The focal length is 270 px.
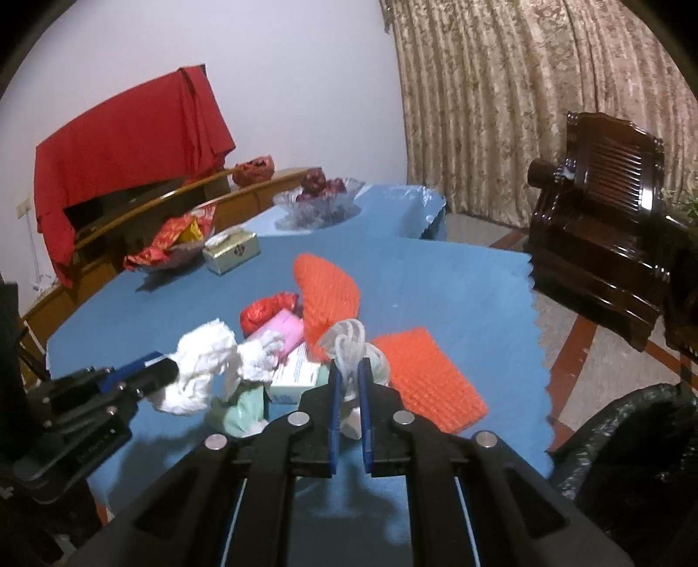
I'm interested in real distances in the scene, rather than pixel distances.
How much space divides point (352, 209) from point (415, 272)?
440mm

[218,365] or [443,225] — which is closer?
[218,365]

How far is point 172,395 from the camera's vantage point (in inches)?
6.13

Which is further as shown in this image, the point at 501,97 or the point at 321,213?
the point at 501,97

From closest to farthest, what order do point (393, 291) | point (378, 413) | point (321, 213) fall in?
point (378, 413), point (393, 291), point (321, 213)

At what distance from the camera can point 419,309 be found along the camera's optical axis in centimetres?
35.8

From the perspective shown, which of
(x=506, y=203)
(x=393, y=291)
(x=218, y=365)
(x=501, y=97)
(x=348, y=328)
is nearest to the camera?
(x=348, y=328)

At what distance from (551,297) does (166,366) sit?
4.752 feet

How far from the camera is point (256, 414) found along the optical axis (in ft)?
0.718

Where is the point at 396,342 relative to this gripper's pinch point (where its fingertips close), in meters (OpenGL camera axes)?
(0.050, -0.012, -0.156)

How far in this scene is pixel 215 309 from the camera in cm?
44.1

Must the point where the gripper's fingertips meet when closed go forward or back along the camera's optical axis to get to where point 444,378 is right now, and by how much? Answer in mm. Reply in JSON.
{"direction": "forward", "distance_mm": 102}

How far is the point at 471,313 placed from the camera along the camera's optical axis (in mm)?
333

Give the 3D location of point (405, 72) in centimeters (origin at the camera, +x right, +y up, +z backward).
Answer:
(53.7, 214.1, -184.3)

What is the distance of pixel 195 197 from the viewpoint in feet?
3.807

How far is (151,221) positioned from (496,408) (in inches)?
65.31

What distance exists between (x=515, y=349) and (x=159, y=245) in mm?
834

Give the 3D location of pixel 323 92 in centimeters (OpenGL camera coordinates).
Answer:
(-19.8, 158.2, -162.4)

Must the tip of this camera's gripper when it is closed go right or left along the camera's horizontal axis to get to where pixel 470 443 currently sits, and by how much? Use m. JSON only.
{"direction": "right", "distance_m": 0.037}

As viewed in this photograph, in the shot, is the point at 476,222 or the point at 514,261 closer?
the point at 514,261

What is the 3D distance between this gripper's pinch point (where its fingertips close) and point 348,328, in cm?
2.8

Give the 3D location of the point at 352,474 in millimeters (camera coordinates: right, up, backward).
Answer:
(3, -148, -189)

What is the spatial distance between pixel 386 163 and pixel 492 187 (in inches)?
39.17

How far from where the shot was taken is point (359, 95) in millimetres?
1802

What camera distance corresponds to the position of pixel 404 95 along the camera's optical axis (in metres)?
2.005

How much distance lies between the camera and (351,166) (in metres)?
2.066

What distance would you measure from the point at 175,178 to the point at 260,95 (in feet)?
2.802
